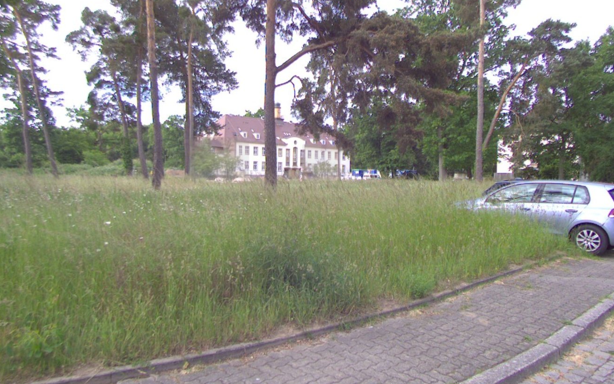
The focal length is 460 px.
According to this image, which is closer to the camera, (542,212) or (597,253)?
(542,212)

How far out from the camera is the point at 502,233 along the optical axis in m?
8.17

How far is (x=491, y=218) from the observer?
27.7 ft

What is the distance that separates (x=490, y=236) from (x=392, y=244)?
2.25 metres

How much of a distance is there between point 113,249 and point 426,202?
5084 mm

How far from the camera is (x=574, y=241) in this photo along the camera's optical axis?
9324 millimetres

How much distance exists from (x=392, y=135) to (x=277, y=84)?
4.43 meters

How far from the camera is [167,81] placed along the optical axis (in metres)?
53.5

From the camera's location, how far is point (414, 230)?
21.8 ft

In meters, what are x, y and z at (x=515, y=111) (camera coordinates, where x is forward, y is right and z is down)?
(57.13, 25.06, -9.40)

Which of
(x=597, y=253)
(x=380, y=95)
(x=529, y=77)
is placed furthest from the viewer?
(x=529, y=77)

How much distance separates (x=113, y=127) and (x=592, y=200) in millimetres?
54730

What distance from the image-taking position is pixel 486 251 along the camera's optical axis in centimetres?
698

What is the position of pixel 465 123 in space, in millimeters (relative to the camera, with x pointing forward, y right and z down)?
(60329, 20234, -8470)

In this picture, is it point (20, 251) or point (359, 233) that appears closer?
point (20, 251)

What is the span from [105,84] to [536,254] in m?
52.5

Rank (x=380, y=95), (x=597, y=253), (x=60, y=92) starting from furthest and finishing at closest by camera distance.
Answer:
(x=60, y=92) > (x=380, y=95) > (x=597, y=253)

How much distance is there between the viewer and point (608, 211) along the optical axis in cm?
950

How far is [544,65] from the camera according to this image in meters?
54.2

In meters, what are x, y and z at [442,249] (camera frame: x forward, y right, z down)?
(6.34, 1.79, 0.74)

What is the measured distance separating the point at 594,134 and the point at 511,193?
211 ft

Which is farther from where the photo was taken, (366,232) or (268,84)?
(268,84)

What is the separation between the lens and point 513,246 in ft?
25.2
